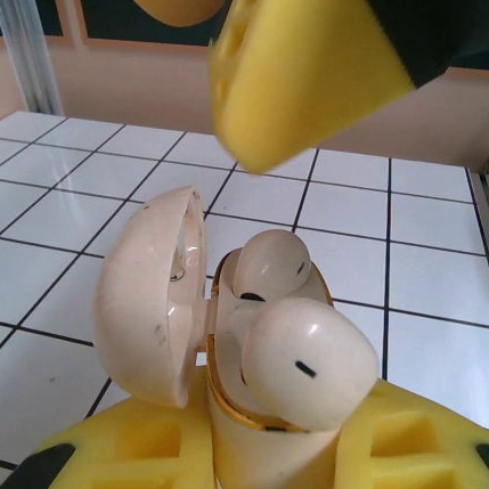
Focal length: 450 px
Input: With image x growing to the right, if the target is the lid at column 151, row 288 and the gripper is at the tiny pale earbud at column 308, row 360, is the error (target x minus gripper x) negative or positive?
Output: Negative.
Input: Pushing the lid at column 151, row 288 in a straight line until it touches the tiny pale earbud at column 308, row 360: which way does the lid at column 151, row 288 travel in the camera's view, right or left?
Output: Right.
